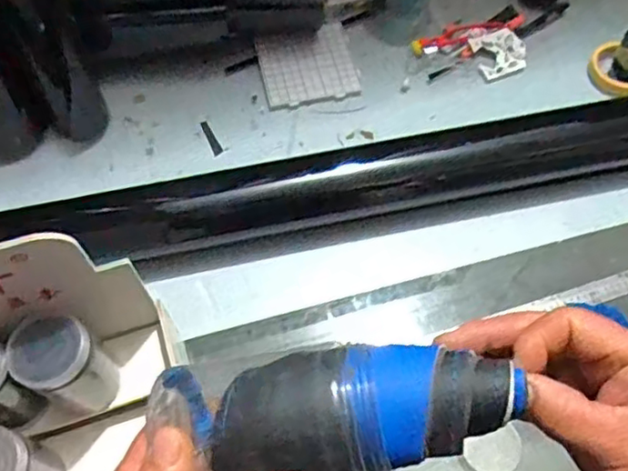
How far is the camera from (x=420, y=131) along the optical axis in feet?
3.214

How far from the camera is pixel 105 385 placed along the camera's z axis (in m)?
0.659

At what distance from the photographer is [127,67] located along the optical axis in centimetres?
101.8

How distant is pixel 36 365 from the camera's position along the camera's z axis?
57.2cm

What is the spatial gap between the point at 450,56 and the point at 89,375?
72.1 cm

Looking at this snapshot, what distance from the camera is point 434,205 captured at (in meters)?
1.026

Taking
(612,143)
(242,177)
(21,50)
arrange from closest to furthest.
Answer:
(21,50), (242,177), (612,143)

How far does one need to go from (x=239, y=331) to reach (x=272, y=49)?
1.521 feet

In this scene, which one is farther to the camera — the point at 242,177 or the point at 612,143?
the point at 612,143

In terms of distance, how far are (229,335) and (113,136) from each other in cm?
36.2

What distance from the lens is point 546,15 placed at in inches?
41.45

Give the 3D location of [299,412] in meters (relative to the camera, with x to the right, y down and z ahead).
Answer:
(-0.007, 0.086, 0.307)

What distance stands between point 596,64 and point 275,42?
51.0 cm

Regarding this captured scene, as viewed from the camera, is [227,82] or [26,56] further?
[227,82]

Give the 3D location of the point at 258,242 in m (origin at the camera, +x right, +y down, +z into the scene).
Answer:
(-0.084, 0.010, 0.955)

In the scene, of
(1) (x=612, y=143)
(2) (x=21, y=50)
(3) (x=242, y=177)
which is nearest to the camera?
(2) (x=21, y=50)

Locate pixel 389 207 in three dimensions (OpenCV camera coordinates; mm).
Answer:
(119, -44, 1005)

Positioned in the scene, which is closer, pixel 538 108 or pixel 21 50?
pixel 21 50

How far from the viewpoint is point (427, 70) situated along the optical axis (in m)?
1.007

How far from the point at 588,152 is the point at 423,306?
0.430 metres

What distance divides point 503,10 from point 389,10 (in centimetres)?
19.8

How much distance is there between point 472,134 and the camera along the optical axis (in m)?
1.017

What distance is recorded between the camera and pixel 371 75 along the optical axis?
99.9 cm
